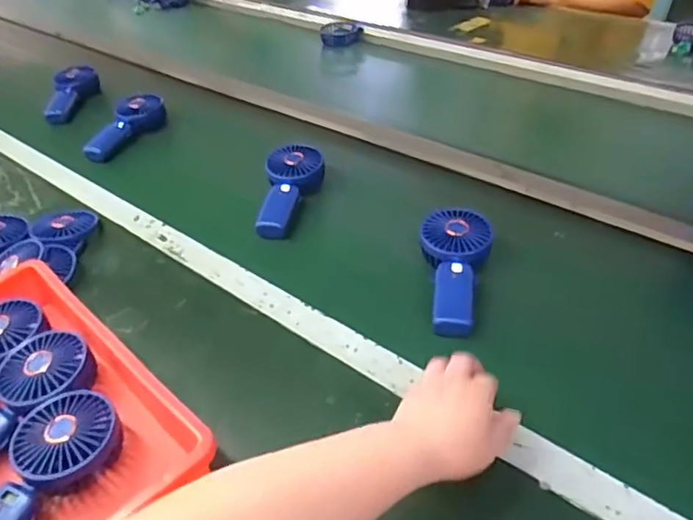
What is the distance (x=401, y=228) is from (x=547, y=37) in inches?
42.27

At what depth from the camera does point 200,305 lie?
26.59 inches

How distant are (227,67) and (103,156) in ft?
3.717

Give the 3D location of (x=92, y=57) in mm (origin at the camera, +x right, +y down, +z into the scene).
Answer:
(-564, -450, 1267)

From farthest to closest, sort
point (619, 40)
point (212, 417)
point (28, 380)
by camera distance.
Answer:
point (619, 40) > point (212, 417) > point (28, 380)

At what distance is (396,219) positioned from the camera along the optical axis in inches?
37.03

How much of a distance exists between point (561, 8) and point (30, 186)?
142.2cm

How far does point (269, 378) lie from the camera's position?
0.630m

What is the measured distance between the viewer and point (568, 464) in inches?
19.20

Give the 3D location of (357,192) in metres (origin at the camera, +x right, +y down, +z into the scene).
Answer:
(0.020, -0.116, 0.983)

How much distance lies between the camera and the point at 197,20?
1.908 metres

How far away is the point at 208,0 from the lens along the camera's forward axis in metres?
1.894

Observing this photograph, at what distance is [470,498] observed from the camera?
454mm

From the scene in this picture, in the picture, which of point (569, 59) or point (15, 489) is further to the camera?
point (569, 59)

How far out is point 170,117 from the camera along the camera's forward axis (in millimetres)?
1099

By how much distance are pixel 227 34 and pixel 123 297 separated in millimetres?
1511

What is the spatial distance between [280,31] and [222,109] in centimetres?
98.4

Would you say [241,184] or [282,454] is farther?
[241,184]

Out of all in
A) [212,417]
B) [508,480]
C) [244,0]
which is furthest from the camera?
[244,0]

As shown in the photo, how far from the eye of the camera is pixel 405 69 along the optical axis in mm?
1415

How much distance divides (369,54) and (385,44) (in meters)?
0.045

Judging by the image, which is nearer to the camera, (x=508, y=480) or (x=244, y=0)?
(x=508, y=480)

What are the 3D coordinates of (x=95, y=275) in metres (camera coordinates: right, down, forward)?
(-0.324, 0.019, 0.736)
